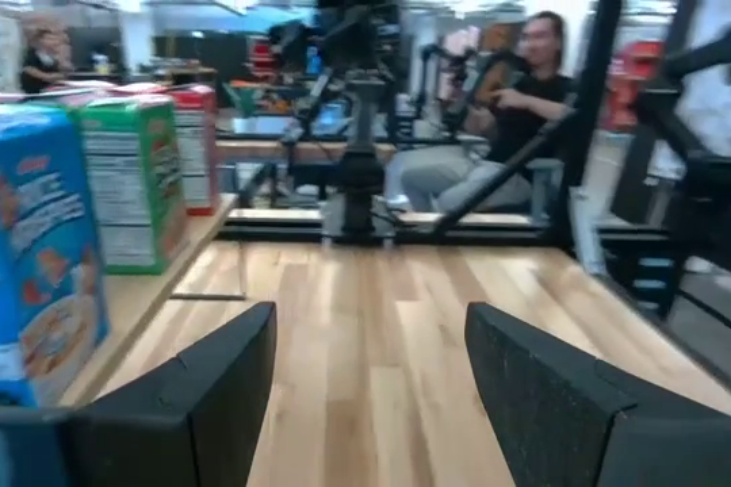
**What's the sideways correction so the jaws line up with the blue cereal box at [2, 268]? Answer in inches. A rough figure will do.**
left 5

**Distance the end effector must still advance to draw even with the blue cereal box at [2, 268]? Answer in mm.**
57

